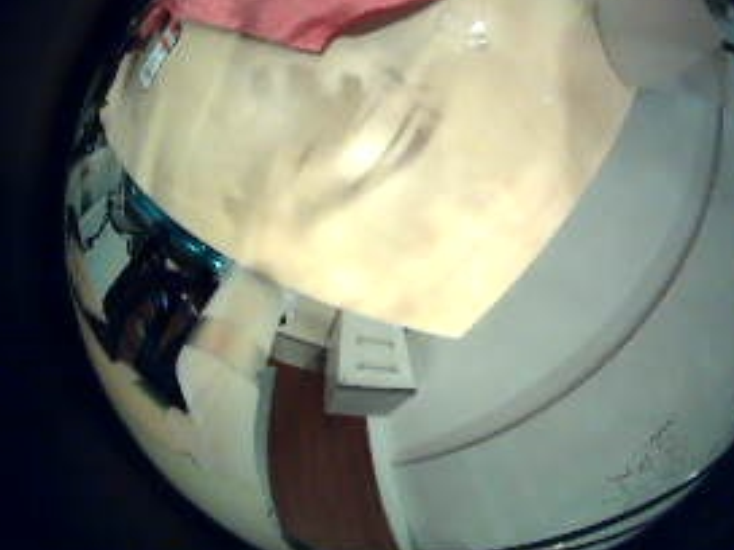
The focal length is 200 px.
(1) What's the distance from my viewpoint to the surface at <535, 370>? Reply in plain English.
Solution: I'd estimate 52.5 cm.
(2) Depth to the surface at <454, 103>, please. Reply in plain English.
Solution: It's 13.0 cm away.
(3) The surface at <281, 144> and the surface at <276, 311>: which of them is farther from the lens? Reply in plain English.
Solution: The surface at <276, 311> is the farther one.
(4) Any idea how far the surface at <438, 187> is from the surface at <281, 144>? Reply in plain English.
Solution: Somewhere around 16.3 cm.
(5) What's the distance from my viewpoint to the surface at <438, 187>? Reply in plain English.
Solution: About 18.5 cm from the camera.
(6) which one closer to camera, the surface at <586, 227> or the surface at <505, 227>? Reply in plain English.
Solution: the surface at <505, 227>
